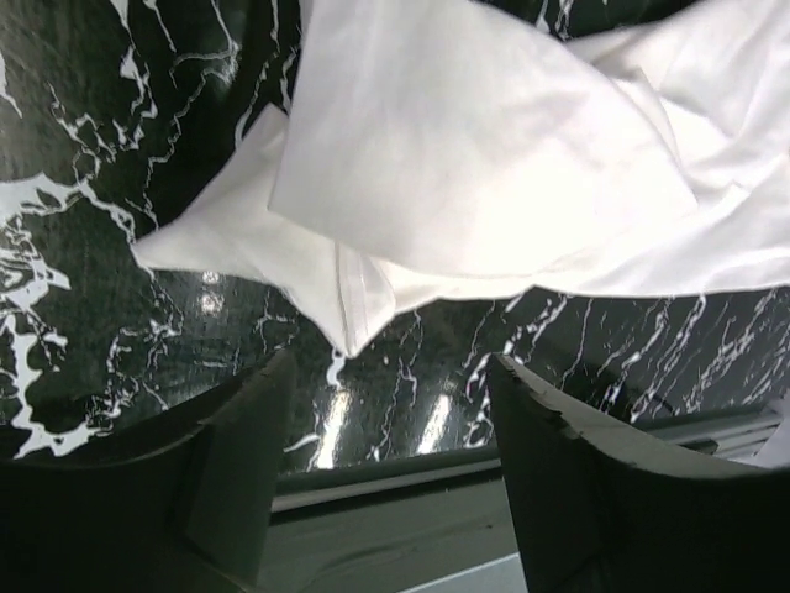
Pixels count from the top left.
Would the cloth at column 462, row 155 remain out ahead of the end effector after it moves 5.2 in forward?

nope

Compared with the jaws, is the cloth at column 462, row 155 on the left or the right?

My answer: right.

